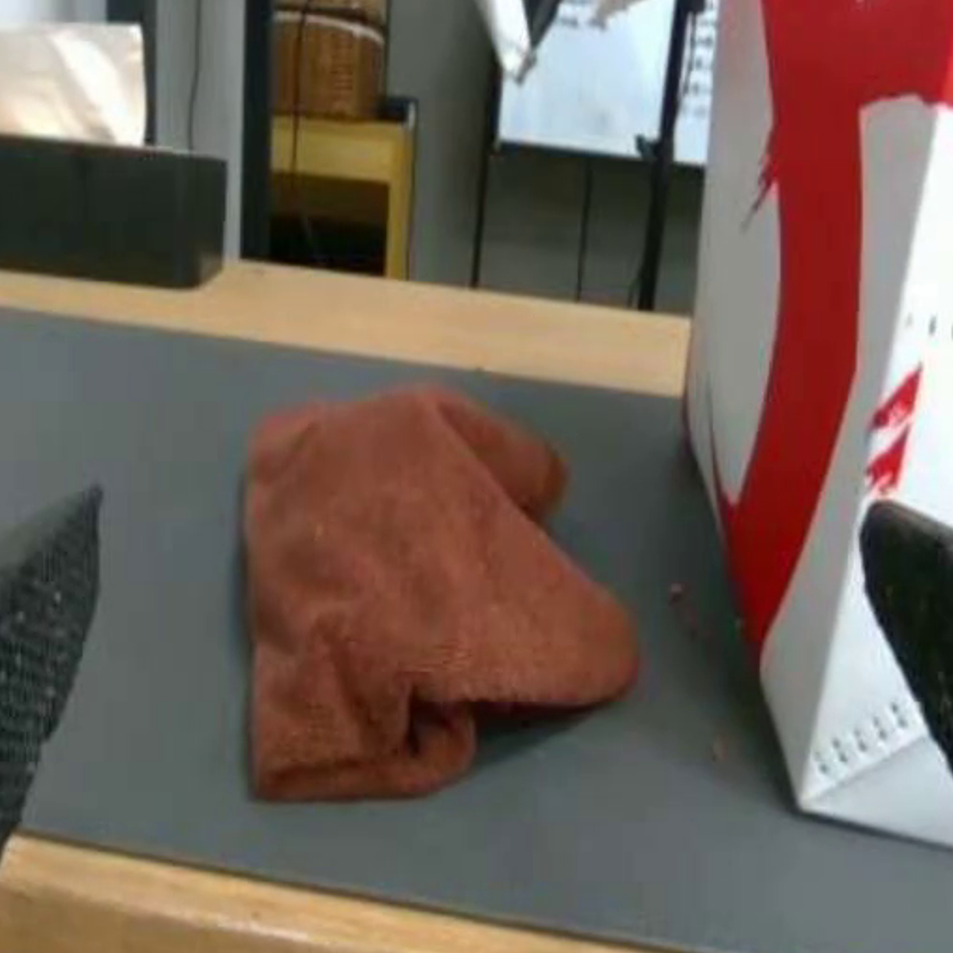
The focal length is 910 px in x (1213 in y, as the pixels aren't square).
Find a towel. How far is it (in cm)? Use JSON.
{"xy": [419, 605], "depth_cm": 22.9}
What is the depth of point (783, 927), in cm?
20.2
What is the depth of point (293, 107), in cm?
221.5
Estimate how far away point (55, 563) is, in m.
0.107
